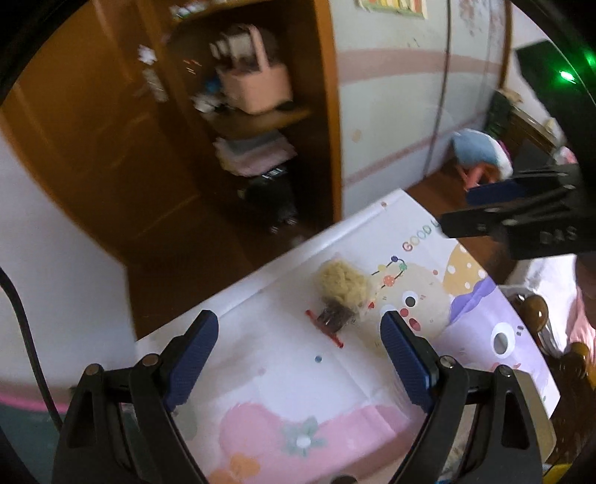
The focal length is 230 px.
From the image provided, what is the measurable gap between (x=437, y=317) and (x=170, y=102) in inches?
49.24

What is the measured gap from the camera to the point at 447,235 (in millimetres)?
143

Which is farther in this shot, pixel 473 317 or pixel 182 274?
pixel 182 274

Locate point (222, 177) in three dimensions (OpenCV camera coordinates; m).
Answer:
(-0.441, -0.451, 1.268)

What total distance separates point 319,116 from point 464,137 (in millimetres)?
1151

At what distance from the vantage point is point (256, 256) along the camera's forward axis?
4.013ft

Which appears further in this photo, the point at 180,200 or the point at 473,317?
the point at 180,200

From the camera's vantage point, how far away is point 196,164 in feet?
3.672

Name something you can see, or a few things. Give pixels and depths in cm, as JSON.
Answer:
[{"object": "yellow snack bag", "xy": [344, 285], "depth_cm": 34.5}, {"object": "dark packet", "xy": [333, 317], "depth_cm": 33.2}]

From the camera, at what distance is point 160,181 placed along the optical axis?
3.477 ft

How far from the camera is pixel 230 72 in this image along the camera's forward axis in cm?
63.9

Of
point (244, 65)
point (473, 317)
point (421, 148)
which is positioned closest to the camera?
point (473, 317)

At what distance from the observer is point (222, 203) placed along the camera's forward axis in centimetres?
140.6

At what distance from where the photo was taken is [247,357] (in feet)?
1.093

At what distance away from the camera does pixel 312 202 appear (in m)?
1.112

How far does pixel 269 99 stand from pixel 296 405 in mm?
817

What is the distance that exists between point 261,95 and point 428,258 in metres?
0.670

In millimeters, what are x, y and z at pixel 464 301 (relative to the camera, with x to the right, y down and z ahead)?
(297, 86, 318)
